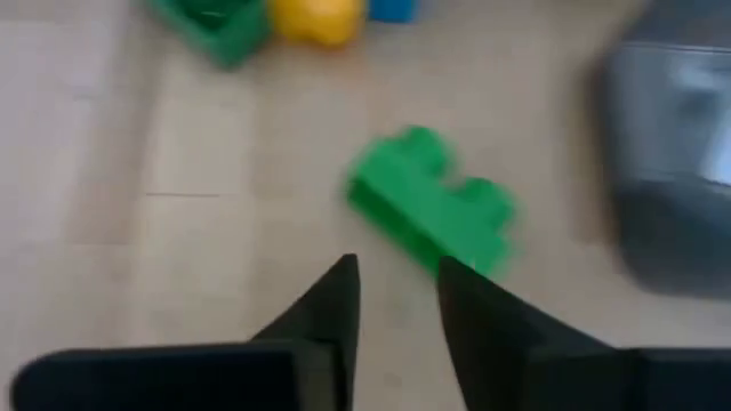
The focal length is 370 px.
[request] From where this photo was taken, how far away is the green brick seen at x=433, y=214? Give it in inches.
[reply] 5.1 inches, roughly.
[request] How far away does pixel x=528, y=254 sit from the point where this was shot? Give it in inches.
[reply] 6.1 inches from the camera.
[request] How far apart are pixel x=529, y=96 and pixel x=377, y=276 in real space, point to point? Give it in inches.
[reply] Approximately 4.4 inches.
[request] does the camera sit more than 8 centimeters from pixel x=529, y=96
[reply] Yep
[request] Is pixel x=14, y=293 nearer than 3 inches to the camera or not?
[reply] Nope
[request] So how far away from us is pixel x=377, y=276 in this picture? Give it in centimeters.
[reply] It's roughly 14.9 centimeters from the lens.
